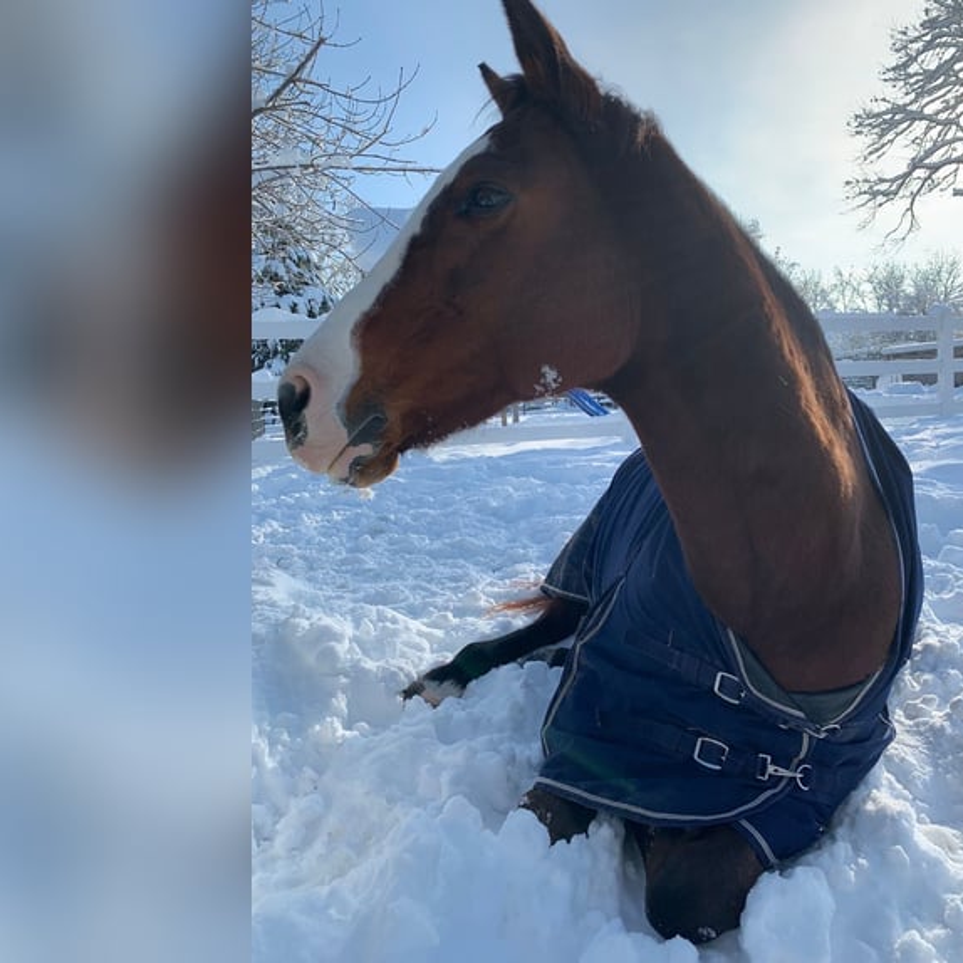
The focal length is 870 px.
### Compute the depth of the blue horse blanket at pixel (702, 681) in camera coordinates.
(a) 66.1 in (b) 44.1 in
a

